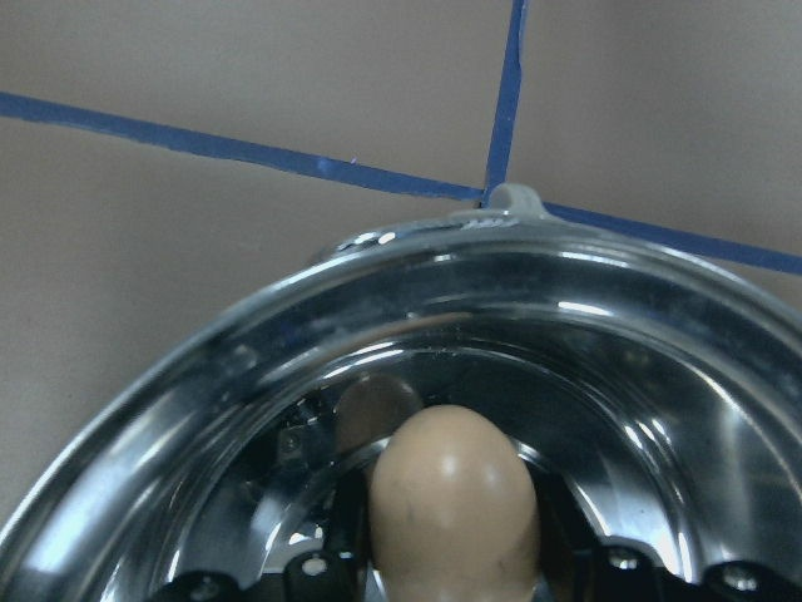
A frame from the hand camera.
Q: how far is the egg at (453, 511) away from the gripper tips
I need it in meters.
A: 0.033 m
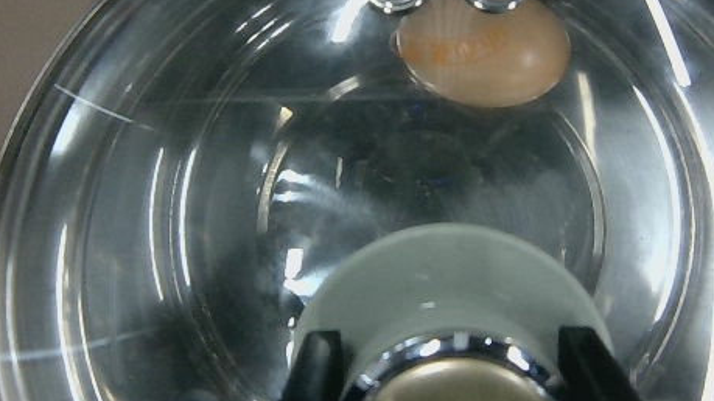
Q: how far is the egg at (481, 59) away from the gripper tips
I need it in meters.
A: 0.106 m
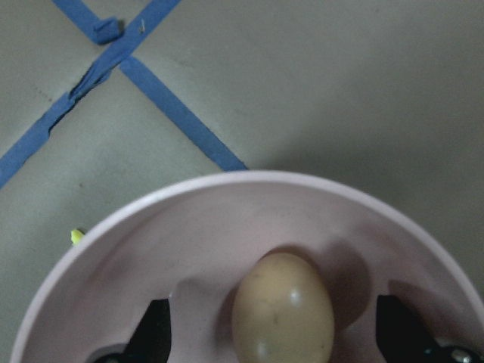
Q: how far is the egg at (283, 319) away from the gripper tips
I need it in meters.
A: 0.027 m
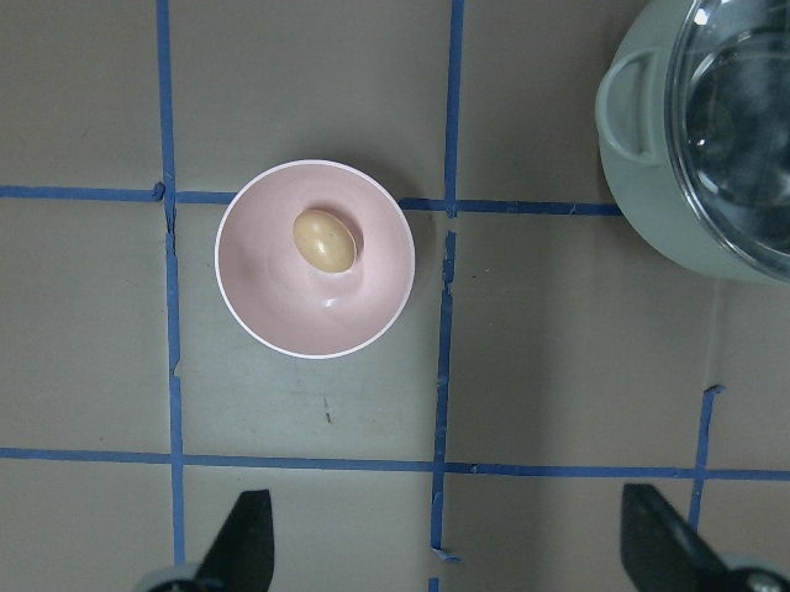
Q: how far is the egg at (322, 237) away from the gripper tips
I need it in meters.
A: 0.317 m
